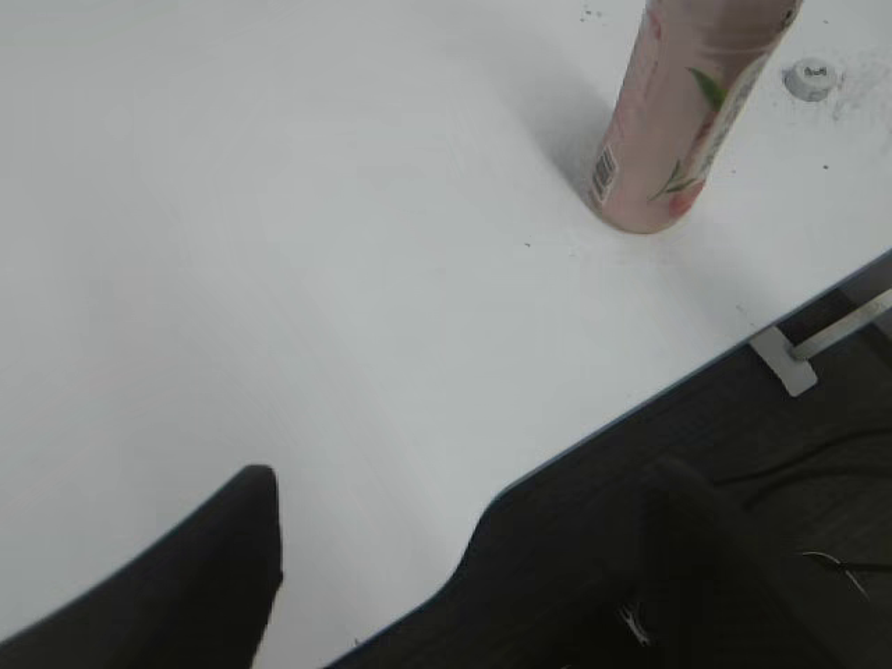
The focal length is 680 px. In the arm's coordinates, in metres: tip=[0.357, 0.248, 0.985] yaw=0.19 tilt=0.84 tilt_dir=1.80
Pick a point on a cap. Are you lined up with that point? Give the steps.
Cap: at (811, 78)
Going straight down, the gripper lands at: (476, 643)
Gap right in the picture ≈ 0.215 m
Gap up in the picture ≈ 0.308 m
Picture right, in the arm's axes = (cos(yaw), sin(yaw)) = (cos(0.19), sin(0.19)) = (0.982, 0.189)
Picture up, in the arm's axes = (-sin(yaw), cos(yaw)) = (-0.189, 0.982)
Move = gap right * picture right + gap up * picture up = 0.215 * (0.982, 0.189) + 0.308 * (-0.189, 0.982) = (0.153, 0.343) m
New position = tip + move = (0.357, 0.248) + (0.153, 0.343) = (0.510, 0.591) m
Length of the move = sqrt(0.153^2 + 0.343^2) = 0.376 m
Lined up (within 0.02 m)? 0.376 >= 0.02, so no
